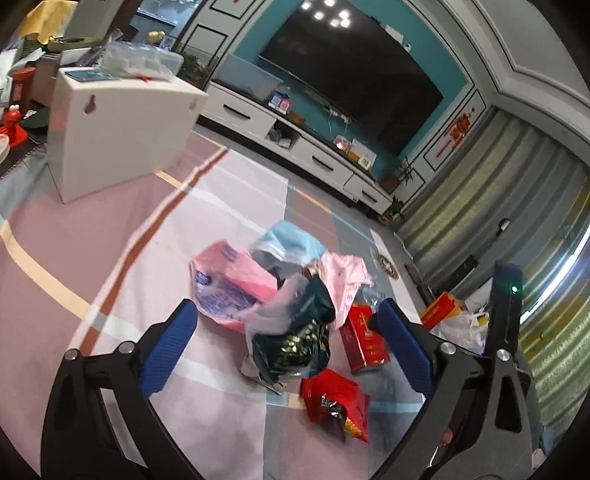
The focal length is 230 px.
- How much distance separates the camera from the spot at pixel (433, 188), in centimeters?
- 234.5cm from the camera.
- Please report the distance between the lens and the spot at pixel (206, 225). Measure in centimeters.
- Somewhere near 25.1cm.
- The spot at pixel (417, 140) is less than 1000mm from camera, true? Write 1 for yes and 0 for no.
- 0
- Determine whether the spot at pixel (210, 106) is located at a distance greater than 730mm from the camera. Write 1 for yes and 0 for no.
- 1
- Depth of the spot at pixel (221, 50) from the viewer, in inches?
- Roughly 53.8in from the viewpoint.
